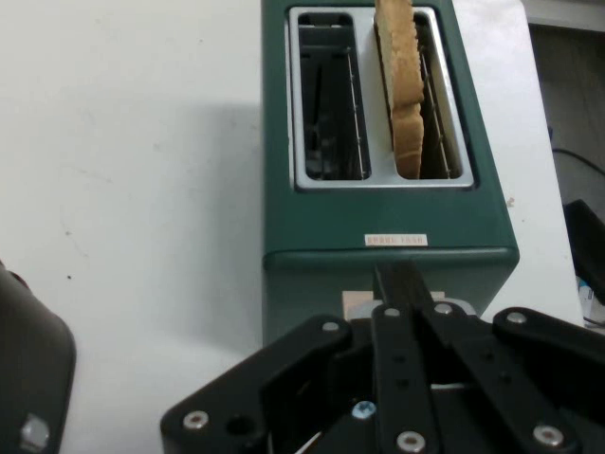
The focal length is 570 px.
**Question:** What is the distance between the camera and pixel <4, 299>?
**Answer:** About 0.302 m from the camera.

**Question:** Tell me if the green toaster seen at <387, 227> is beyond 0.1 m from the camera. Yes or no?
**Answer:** yes

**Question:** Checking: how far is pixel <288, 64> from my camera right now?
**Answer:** Close to 0.342 m.

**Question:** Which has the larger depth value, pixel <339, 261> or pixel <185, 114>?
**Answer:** Pixel <185, 114> is further.

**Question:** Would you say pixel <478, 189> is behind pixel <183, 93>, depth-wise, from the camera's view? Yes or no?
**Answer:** no

